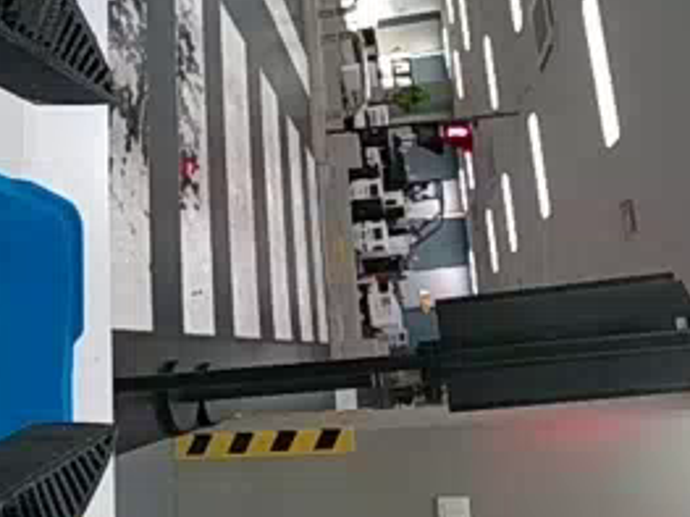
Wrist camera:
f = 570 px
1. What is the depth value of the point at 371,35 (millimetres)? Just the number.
6768
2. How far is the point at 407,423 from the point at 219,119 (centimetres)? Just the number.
215
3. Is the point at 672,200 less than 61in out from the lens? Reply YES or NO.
NO
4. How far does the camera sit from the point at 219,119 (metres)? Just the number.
3.46
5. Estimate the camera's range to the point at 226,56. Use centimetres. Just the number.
377
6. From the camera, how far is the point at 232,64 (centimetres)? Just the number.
388
